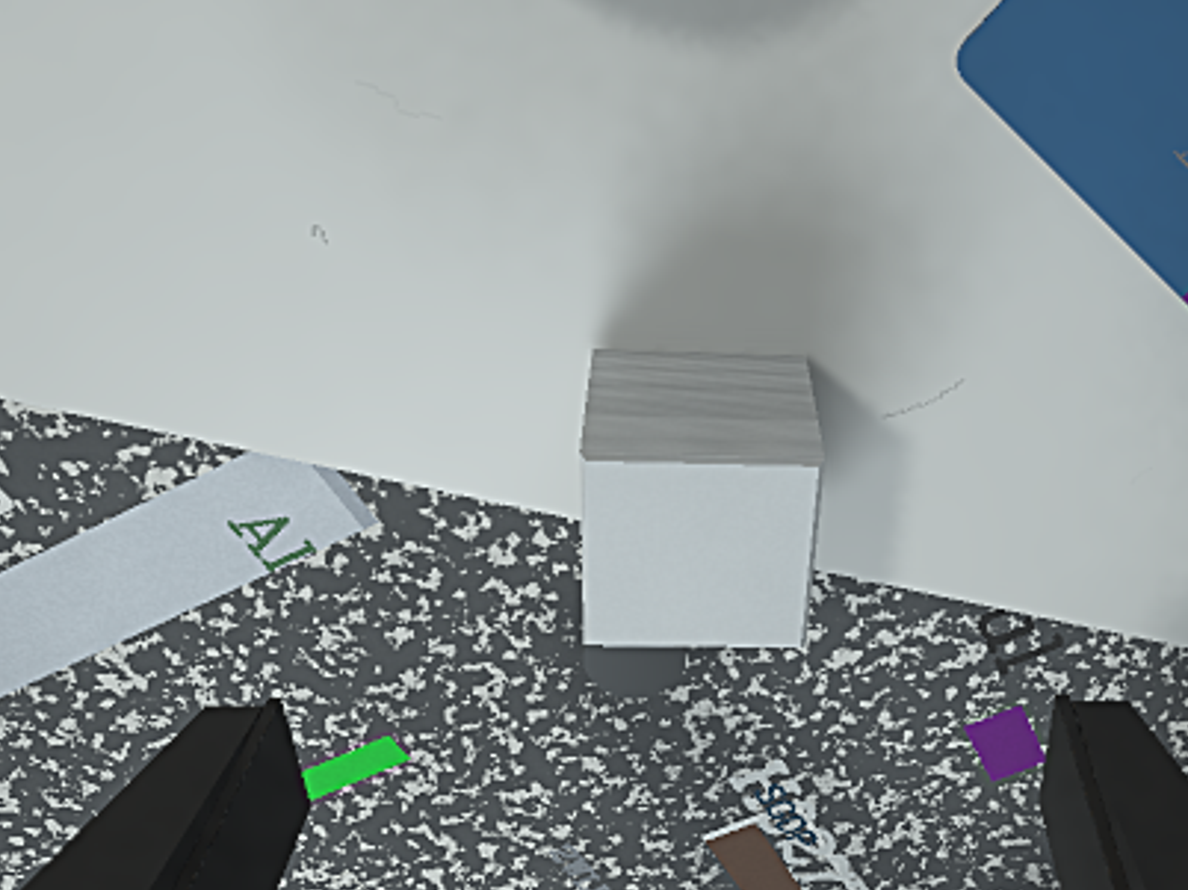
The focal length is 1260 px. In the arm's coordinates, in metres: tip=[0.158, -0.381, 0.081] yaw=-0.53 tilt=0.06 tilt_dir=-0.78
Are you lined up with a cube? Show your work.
Cube: at (698, 498)
Spot straight below the gripper: (673, 577)
Gap right in the image ≈ 0.004 m
Gap up in the image ≈ 0.011 m
Image right, in the arm's axes = (cos(yaw), sin(yaw)) = (cos(-0.53), sin(-0.53)) = (0.863, -0.506)
Image up, in the arm's axes = (-sin(yaw), cos(yaw)) = (0.506, 0.863)
Move = gap right * image right + gap up * image up = 0.004 * (0.863, -0.506) + 0.011 * (0.506, 0.863) = (0.009, 0.007) m
New position = tip + move = (0.158, -0.381) + (0.009, 0.007) = (0.167, -0.374) m
Distance to move = sqrt(0.009^2 + 0.007^2) = 0.011 m
Lined up (within 0.02 m)? 0.011 < 0.02, so yes
